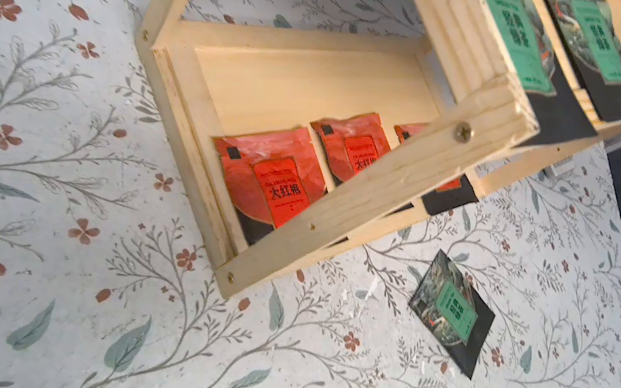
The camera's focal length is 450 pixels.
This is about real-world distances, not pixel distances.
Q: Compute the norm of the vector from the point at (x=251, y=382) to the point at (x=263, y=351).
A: 2.0 cm
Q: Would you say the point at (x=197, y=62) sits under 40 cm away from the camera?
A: yes
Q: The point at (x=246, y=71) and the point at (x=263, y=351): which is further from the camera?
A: the point at (x=246, y=71)
